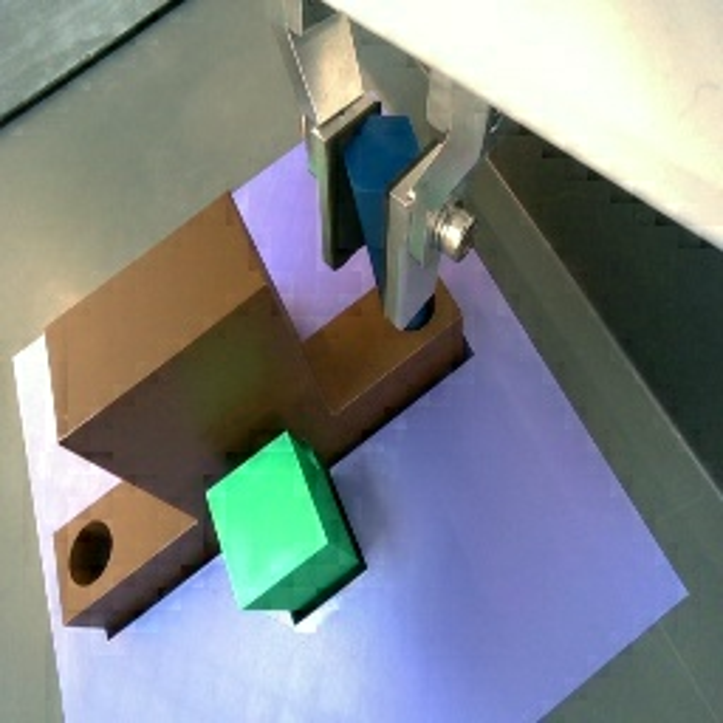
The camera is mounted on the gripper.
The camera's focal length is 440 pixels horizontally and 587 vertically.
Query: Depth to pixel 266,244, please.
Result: 23.0 cm
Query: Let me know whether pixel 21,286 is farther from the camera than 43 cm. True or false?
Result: false
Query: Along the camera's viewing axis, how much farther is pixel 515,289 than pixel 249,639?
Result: 8.3 cm
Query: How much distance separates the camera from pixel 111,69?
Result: 37.8 cm
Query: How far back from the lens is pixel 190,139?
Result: 33.7 cm
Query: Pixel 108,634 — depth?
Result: 18.5 cm
